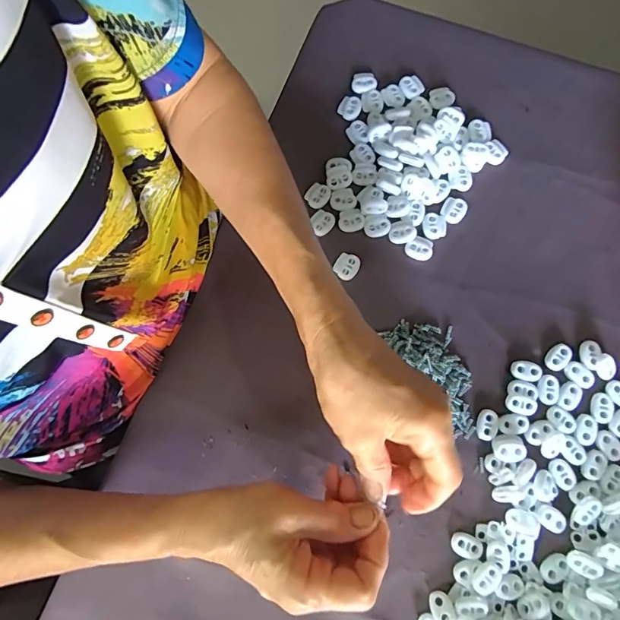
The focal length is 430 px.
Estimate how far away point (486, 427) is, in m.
0.325
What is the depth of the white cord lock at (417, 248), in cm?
35.7
